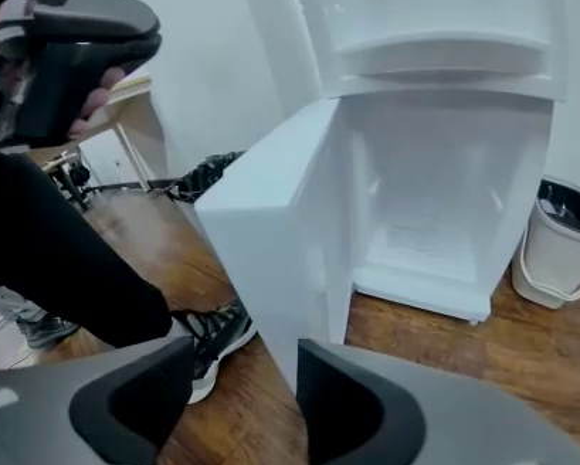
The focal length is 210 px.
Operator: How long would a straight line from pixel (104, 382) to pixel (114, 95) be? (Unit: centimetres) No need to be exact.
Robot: 138 centimetres
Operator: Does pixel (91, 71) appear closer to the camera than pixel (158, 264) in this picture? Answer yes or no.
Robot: Yes
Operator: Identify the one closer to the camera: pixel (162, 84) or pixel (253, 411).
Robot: Pixel (253, 411)
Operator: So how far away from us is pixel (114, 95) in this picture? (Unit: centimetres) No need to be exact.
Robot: 79 centimetres
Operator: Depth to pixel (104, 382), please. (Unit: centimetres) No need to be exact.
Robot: 4 centimetres
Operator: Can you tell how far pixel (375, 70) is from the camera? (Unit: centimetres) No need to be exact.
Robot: 21 centimetres
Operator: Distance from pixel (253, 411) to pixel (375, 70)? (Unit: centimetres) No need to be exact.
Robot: 55 centimetres
